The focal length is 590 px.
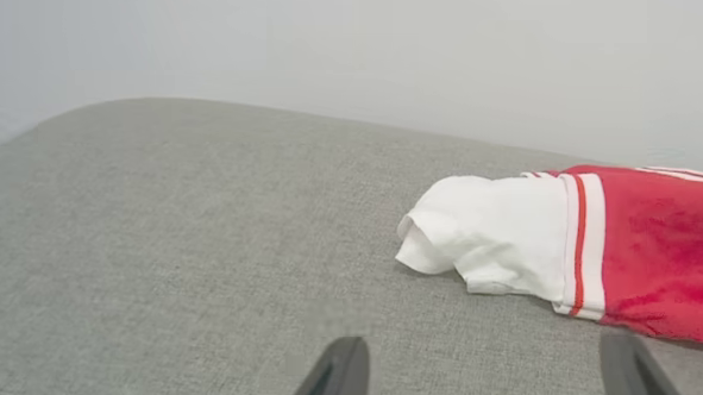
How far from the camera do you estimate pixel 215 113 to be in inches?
19.02

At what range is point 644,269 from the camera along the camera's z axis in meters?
0.251

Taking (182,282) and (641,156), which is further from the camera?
(641,156)

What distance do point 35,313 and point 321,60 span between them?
0.402m

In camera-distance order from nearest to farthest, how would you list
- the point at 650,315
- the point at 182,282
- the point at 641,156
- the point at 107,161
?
the point at 650,315, the point at 182,282, the point at 107,161, the point at 641,156

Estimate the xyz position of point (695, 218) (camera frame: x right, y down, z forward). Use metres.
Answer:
(0.164, 0.009, 0.256)

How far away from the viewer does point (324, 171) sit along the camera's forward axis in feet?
1.271

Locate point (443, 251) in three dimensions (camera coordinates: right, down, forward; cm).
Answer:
(4.1, 2.5, 27.0)

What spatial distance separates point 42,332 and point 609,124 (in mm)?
513

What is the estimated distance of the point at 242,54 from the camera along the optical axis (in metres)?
0.639

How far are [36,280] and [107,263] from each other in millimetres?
30

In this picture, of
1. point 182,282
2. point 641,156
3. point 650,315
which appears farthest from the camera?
point 641,156

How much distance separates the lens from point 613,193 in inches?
10.51

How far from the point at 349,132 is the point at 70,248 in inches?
7.69

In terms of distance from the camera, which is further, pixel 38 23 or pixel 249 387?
pixel 38 23

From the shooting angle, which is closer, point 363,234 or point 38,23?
point 363,234

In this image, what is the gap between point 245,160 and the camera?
0.407 meters

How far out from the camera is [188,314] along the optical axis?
27.5 centimetres

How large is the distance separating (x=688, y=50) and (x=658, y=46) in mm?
29

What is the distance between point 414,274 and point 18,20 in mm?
562

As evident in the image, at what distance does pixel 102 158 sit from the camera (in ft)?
1.373

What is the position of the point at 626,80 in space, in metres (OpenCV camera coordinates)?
(0.268, -0.119, 0.551)

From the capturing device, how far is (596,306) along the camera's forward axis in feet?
0.795
